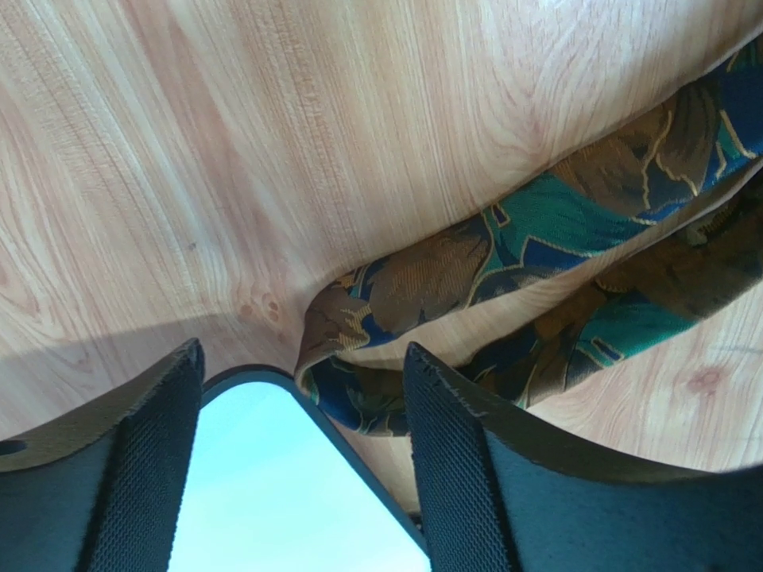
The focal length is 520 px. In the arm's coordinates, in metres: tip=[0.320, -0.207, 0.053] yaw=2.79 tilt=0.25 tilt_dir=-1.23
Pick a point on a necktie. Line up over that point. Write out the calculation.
Necktie: pixel (721, 132)
Where the gripper would land: (325, 263)
Error right in the image ≈ 0.098 m
Error up in the image ≈ 0.061 m
Image right, in the arm's axes = (cos(yaw), sin(yaw)) = (cos(2.79), sin(2.79)) = (-0.939, 0.344)
Image up, in the arm's axes = (-sin(yaw), cos(yaw)) = (-0.344, -0.939)
Move = error right · image right + error up · image up = 0.098 · (-0.939, 0.344) + 0.061 · (-0.344, -0.939) = (-0.113, -0.024) m
Target = tip + move = (0.320, -0.207) + (-0.113, -0.024) = (0.207, -0.231) m
Length of the move = √((-0.113)² + (-0.024)²) = 0.116 m
Already lined up (within 0.02 m)? 0.116 ≥ 0.02, so no
